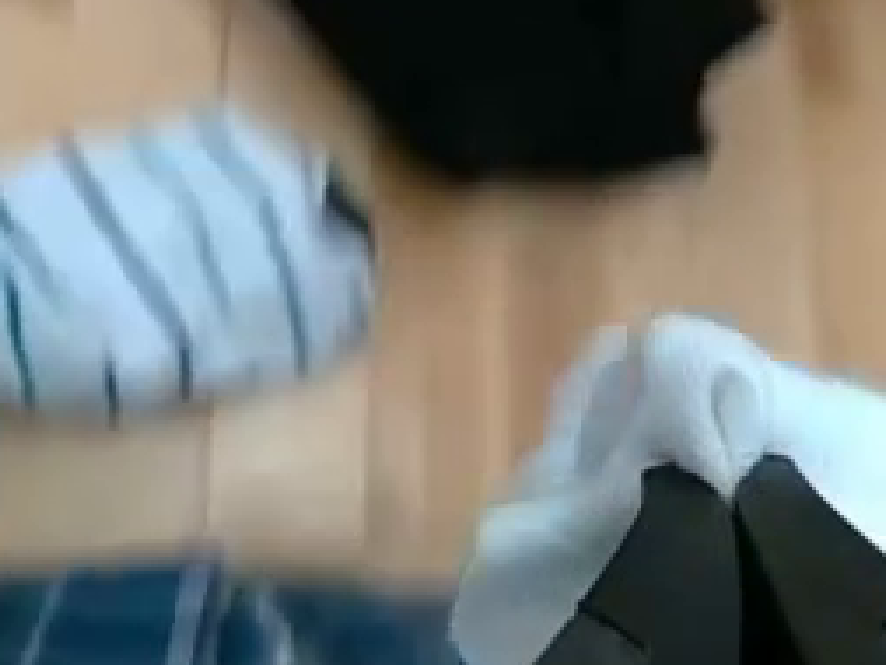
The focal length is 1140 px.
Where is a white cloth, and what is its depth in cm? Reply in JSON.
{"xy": [138, 271], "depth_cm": 27.4}
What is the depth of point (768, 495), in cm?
9.6
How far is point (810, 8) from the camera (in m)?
0.472
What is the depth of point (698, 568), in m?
0.083
